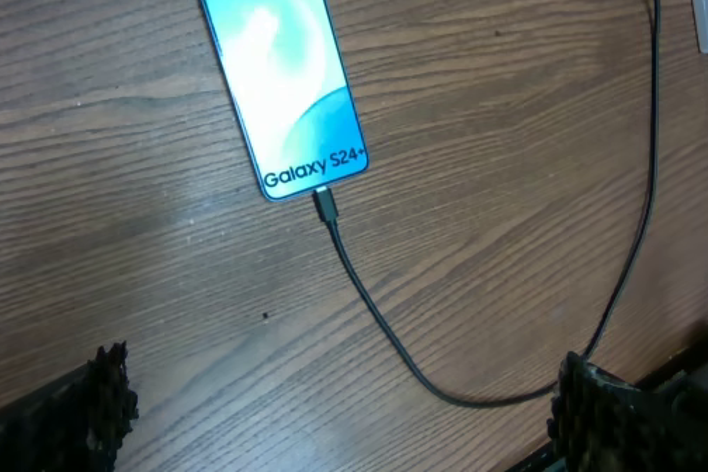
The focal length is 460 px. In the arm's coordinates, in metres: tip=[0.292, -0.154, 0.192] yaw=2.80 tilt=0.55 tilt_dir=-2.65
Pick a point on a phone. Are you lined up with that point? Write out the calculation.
Phone: pixel (261, 0)
Where the gripper would land: (217, 256)
Gap right in the image ≈ 0.024 m
Gap up in the image ≈ 0.155 m
Image right, in the arm's axes = (cos(yaw), sin(yaw)) = (cos(2.80), sin(2.80)) = (-0.942, 0.335)
Image up, in the arm's axes = (-sin(yaw), cos(yaw)) = (-0.335, -0.942)
Move = gap right × image right + gap up × image up = 0.024 × (-0.942, 0.335) + 0.155 × (-0.335, -0.942) = (-0.075, -0.138) m
Goal = tip + move = (0.292, -0.154) + (-0.075, -0.138) = (0.217, -0.292) m
Distance to move = √((-0.075)² + (-0.138)²) = 0.157 m
Lined up (within 0.02 m)? 0.157 ≥ 0.02, so no
